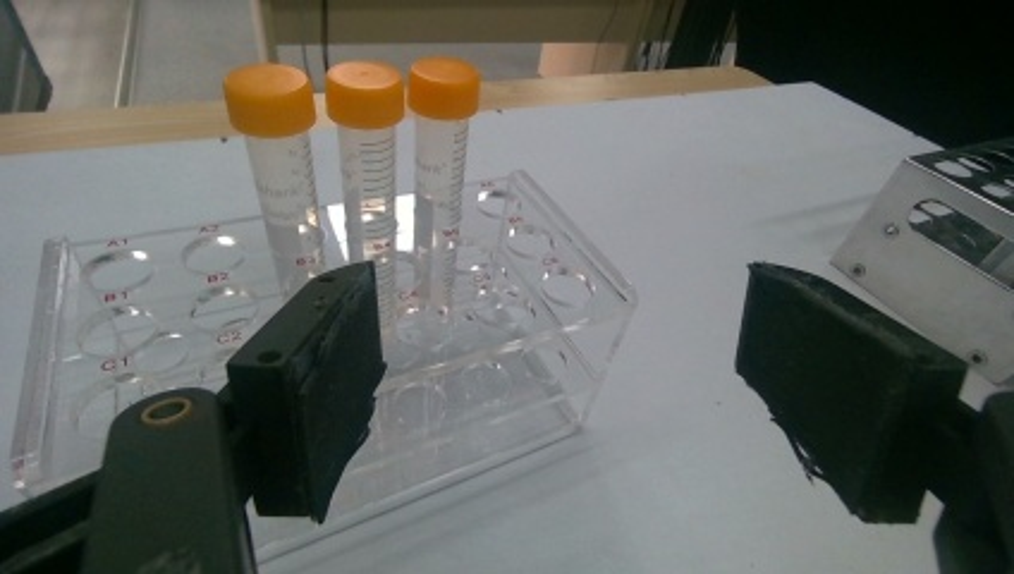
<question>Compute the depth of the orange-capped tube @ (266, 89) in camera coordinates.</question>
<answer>Roughly 12.6 cm from the viewpoint.</answer>
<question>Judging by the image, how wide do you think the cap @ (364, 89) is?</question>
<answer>About 2.0 cm, judging by the image.</answer>
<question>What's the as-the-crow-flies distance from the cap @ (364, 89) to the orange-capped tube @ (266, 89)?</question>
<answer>About 2.3 cm.</answer>
